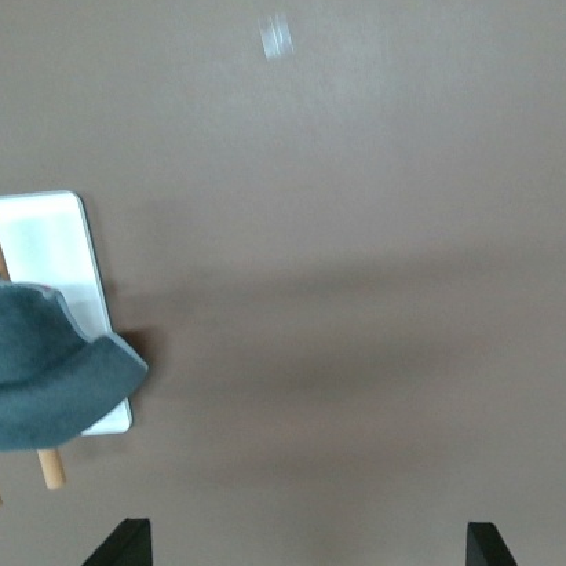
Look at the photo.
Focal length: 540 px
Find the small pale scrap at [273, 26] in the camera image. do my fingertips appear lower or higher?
lower
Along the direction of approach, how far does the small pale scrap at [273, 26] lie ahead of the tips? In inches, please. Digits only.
12.1
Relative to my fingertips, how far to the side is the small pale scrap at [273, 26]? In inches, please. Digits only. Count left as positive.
2.0
